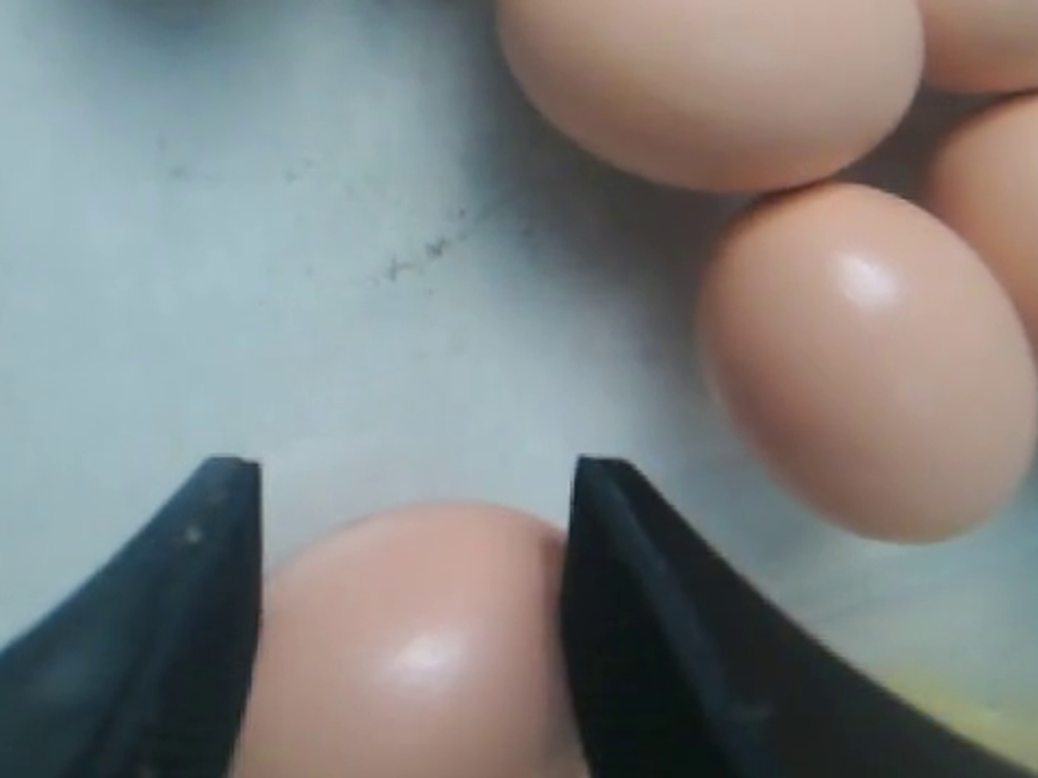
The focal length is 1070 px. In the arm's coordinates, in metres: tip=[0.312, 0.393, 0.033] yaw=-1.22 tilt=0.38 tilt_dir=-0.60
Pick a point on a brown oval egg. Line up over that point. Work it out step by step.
Brown oval egg: pixel (865, 349)
Where the gripper would land: (418, 533)
Gap right in the image ≈ 0.058 m
Gap up in the image ≈ 0.019 m
Image right, in the arm's axes = (cos(yaw), sin(yaw)) = (cos(-1.22), sin(-1.22)) = (0.344, -0.939)
Image up, in the arm's axes = (-sin(yaw), cos(yaw)) = (0.939, 0.344)
Move = gap right × image right + gap up × image up = 0.058 × (0.344, -0.939) + 0.019 × (0.939, 0.344) = (0.038, -0.048) m
Target = tip + move = (0.312, 0.393) + (0.038, -0.048) = (0.350, 0.345) m
Distance to move = √(0.038² + (-0.048)²) = 0.061 m
Lined up already (within 0.02 m)? 0.061 ≥ 0.02, so no
